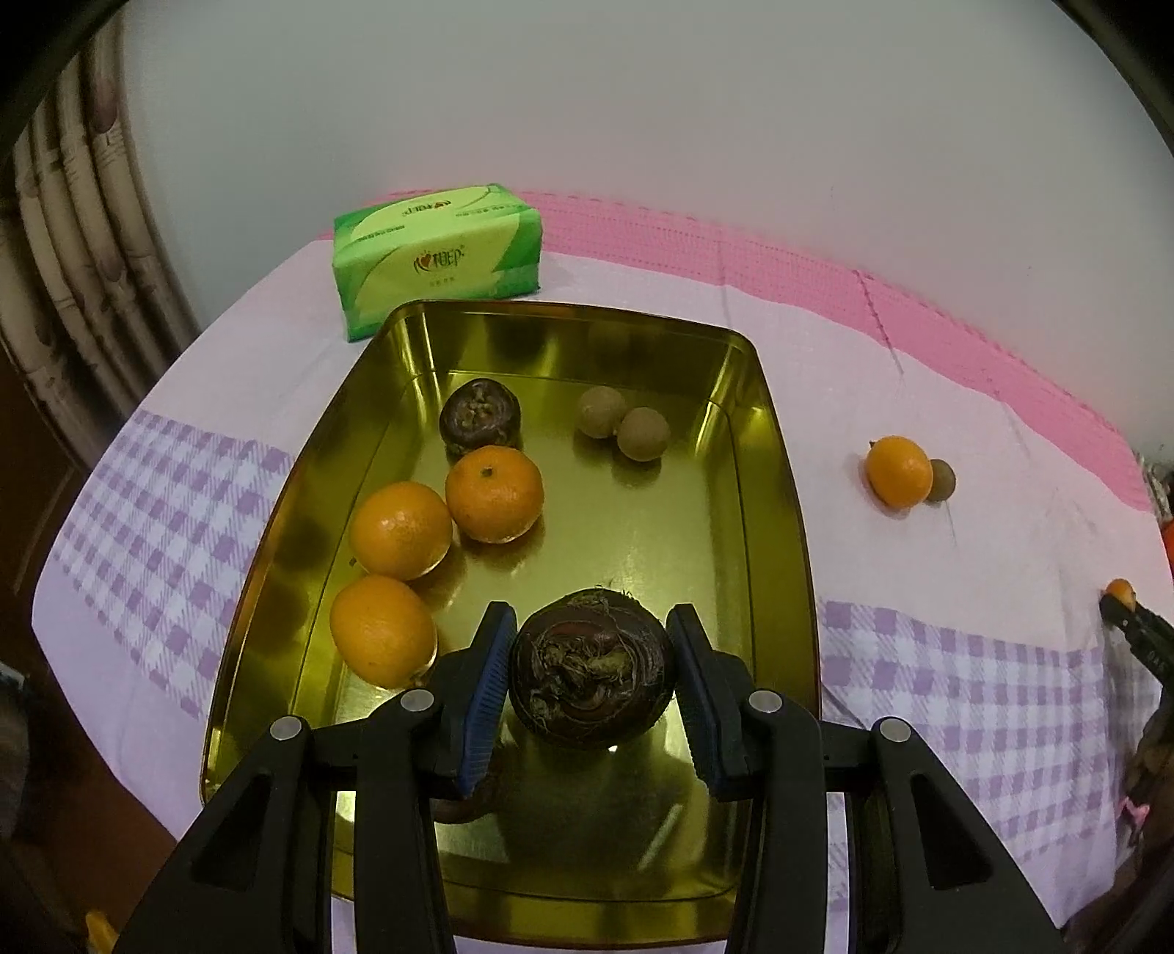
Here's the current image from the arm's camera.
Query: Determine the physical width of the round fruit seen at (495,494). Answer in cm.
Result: 4
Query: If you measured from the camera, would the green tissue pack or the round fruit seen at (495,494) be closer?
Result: round fruit
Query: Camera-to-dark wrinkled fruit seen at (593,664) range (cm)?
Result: 9
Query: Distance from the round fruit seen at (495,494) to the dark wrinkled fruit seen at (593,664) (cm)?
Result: 9
